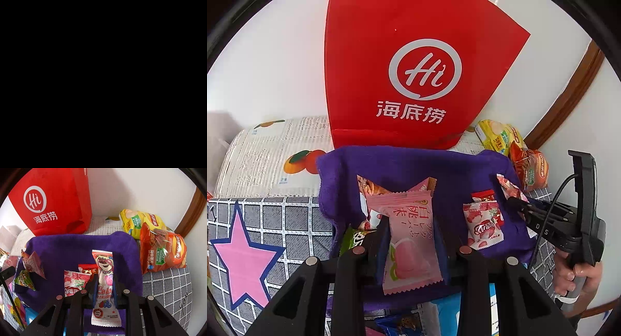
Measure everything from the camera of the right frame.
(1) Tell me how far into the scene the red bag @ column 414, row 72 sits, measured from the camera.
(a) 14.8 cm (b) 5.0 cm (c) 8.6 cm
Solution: a
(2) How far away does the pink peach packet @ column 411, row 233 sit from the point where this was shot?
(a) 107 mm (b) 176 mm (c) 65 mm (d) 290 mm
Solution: a
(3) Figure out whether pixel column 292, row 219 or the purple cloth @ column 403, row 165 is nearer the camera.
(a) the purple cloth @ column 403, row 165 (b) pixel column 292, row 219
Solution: b
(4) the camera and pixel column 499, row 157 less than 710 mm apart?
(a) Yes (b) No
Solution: a
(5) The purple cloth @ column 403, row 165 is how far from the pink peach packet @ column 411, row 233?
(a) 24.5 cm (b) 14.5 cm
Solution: b
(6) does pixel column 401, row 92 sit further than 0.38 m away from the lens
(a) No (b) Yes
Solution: a
